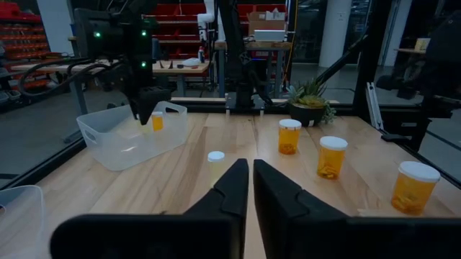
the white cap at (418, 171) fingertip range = 334 millimetres.
